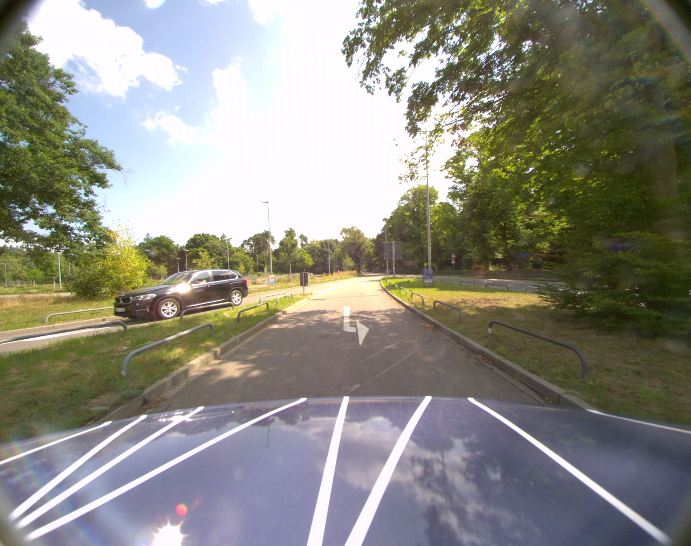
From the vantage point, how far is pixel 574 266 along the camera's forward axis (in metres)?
5.23

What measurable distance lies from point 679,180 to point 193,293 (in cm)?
1351

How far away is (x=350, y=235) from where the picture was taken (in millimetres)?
77896

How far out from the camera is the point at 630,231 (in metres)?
4.77

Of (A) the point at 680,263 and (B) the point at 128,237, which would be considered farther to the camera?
(B) the point at 128,237

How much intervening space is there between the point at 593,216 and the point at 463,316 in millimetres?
3647

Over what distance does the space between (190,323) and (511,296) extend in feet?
39.4

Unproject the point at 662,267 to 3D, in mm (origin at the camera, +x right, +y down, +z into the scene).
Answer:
(4972, -125, 3823)

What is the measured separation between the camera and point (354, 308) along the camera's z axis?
10084mm

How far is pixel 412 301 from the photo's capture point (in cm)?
1050

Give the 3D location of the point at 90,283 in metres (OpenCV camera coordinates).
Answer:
(-16.16, 0.51, 15.28)

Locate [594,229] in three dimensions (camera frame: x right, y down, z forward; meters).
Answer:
(5.64, -1.05, 5.53)

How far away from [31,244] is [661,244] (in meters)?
29.4

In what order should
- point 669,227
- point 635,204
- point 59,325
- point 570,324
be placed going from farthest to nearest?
point 59,325 → point 570,324 → point 635,204 → point 669,227

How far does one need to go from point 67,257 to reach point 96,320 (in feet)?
37.0

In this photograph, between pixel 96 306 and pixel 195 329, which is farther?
pixel 96 306

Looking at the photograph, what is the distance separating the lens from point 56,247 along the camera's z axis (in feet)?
50.8

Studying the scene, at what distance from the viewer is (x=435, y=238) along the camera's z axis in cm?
5077

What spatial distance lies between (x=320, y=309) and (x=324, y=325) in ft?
9.32

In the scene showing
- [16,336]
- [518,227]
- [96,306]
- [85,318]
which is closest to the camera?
[16,336]

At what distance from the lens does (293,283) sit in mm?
27570

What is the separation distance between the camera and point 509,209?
88.3 feet

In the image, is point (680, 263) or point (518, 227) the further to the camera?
point (518, 227)
